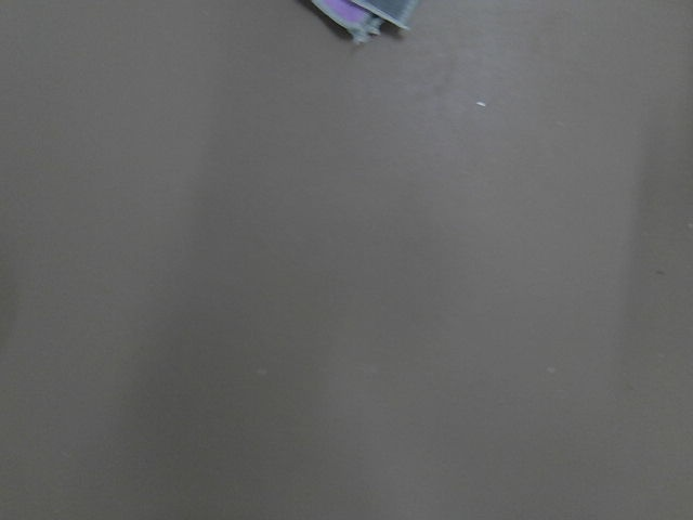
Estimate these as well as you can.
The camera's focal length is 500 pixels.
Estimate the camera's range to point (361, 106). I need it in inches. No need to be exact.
The camera is separated from point (361, 106) by 15 inches.

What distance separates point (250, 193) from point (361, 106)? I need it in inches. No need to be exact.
Point (361, 106) lies at a distance from point (250, 193) of about 4 inches.

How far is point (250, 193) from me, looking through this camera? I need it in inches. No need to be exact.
The distance from the camera to point (250, 193) is 15 inches.

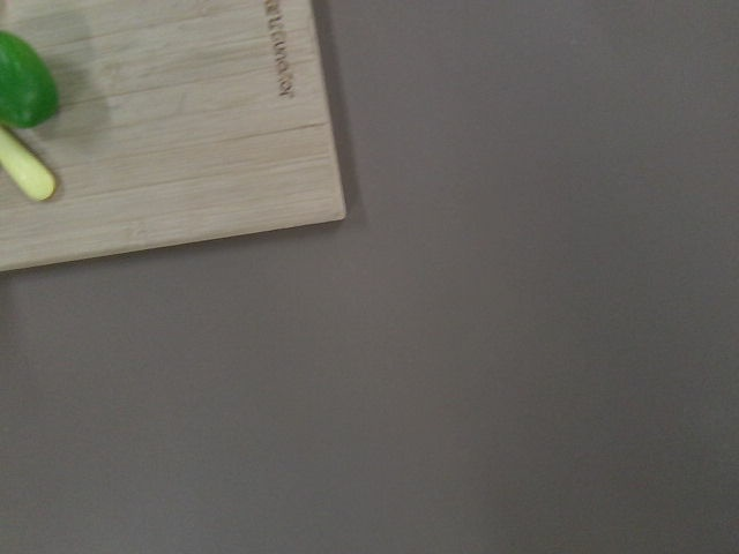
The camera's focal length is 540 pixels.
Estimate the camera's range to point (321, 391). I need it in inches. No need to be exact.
The camera is separated from point (321, 391) by 15 inches.

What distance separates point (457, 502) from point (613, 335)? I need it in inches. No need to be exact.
Point (613, 335) lies at a distance from point (457, 502) of about 6 inches.

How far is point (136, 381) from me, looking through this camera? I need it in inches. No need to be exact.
The distance from the camera to point (136, 381) is 15 inches.

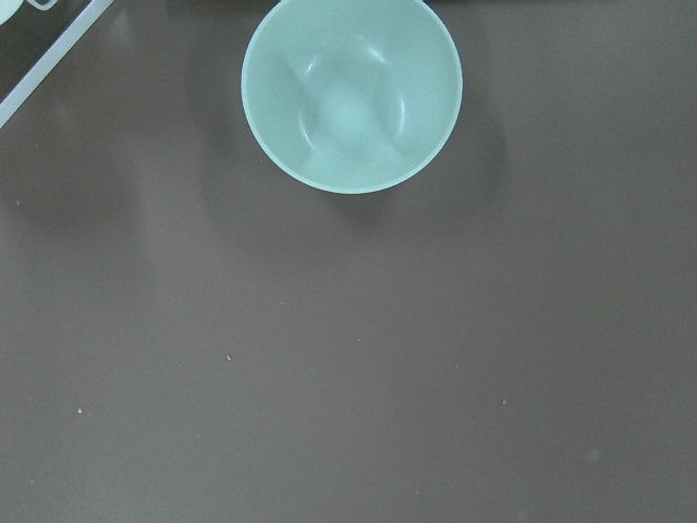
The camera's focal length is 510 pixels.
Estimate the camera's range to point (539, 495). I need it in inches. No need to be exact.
The camera is separated from point (539, 495) by 14 inches.

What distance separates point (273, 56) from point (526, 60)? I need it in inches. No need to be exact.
Point (526, 60) lies at a distance from point (273, 56) of about 7 inches.

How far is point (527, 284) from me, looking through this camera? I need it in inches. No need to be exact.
The distance from the camera to point (527, 284) is 14 inches.

